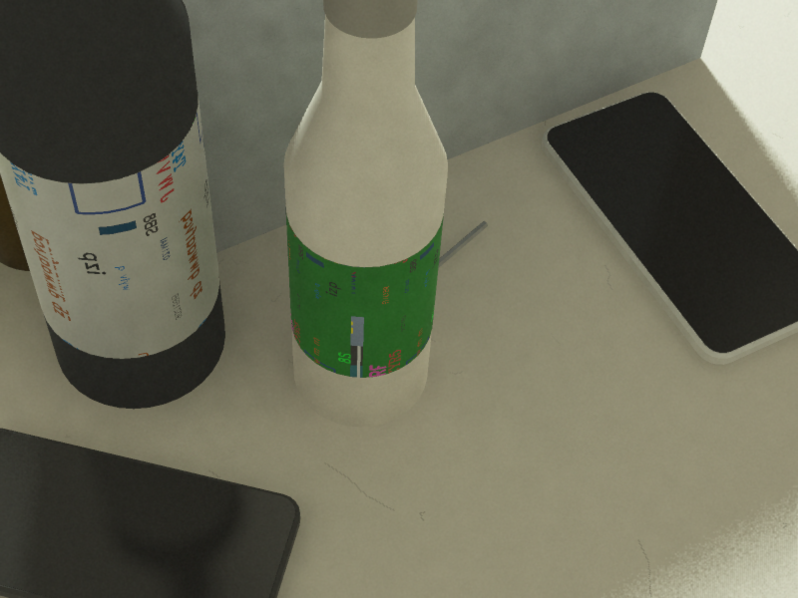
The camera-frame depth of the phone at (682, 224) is 65.2 cm.
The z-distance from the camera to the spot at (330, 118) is 45.9 cm.
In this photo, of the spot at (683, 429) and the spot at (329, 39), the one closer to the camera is the spot at (329, 39).
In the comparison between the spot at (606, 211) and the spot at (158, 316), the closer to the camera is the spot at (158, 316).
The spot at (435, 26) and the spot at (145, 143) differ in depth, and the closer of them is the spot at (145, 143).
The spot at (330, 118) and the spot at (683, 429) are 23.3 cm apart.
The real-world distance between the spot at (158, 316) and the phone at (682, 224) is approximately 26.2 cm.
